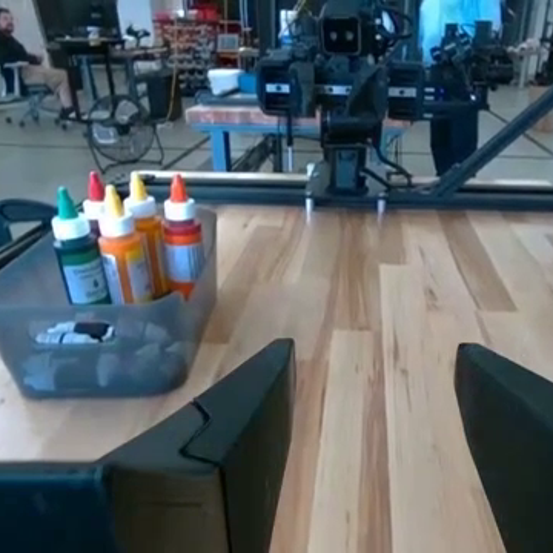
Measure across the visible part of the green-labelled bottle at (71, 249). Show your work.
True size ≈ 3.3 cm
Opposite edges: (55, 254), (95, 242)
Size in pixels = √((95 - 55)² + (254 - 242)²) = 42 px
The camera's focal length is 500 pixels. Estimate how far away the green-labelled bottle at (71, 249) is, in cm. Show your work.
Depth = focal length · true size / size in pixels = 500 · 3.3 / 42 = 39.3 cm
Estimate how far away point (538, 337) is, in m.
0.441
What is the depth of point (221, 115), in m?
1.670
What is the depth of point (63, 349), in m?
0.341
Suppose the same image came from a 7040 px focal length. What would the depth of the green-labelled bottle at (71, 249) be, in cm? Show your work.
Depth = focal length · true size / size in pixels = 7040 · 3.3 / 42 = 553.1 cm
